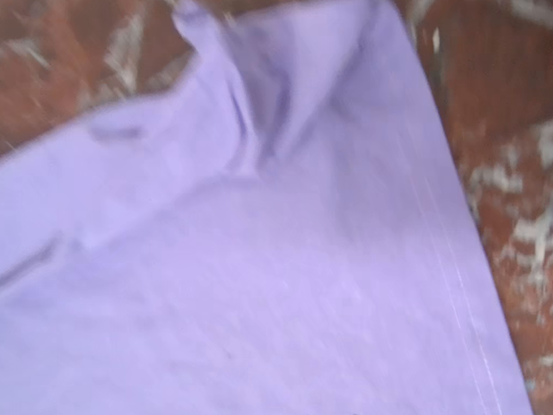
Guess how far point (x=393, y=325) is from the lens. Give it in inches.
About 6.6 inches.
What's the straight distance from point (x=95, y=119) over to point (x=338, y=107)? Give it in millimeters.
About 135 millimeters.
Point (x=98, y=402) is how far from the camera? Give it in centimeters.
About 21.6 centimeters.
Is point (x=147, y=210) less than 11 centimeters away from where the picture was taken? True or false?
False.
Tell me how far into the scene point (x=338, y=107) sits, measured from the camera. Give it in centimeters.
About 17.7 centimeters.
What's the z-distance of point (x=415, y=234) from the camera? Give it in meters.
About 0.165 meters.
